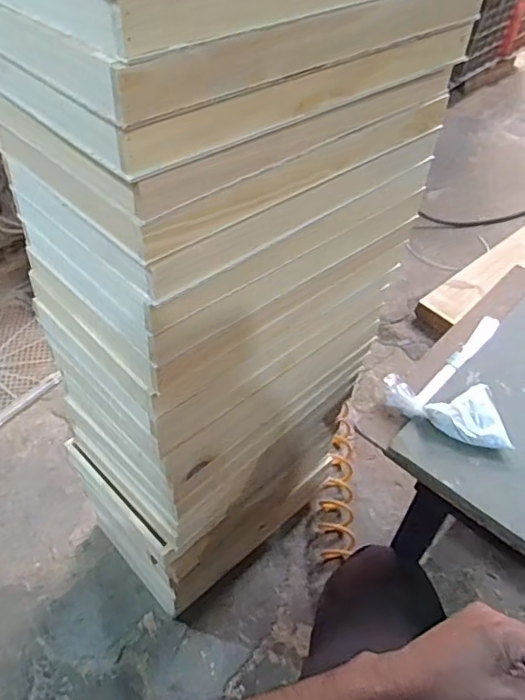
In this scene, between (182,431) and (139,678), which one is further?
(139,678)

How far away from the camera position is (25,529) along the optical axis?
1.017m

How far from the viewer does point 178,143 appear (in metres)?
0.362

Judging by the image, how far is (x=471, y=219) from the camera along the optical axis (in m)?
1.892

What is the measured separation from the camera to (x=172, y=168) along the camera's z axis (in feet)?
1.215

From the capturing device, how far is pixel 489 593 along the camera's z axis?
103.9cm

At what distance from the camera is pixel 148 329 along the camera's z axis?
1.459 ft

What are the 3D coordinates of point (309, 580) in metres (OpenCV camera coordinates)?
(0.084, 0.429, 1.012)

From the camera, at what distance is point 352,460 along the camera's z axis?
1185 millimetres

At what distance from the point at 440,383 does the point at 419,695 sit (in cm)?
42.5

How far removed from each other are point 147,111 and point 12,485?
96.4 cm

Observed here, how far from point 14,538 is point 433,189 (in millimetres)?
1784

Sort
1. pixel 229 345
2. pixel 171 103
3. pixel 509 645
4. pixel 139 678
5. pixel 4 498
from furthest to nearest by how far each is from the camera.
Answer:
pixel 4 498 → pixel 139 678 → pixel 229 345 → pixel 509 645 → pixel 171 103

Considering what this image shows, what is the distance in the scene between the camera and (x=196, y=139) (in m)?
0.372

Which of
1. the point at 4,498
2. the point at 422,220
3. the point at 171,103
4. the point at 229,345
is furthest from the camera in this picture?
the point at 422,220

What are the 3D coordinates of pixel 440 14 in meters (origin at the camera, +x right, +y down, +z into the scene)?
(0.150, -0.285, 0.478)

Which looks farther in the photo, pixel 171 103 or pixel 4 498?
pixel 4 498

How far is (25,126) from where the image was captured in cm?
43.9

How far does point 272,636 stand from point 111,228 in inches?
31.71

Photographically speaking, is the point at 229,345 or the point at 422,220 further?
the point at 422,220

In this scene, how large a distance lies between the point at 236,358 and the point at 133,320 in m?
0.139

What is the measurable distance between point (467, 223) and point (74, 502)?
1528 mm

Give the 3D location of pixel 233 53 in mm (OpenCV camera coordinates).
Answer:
(-20, -191, 350)
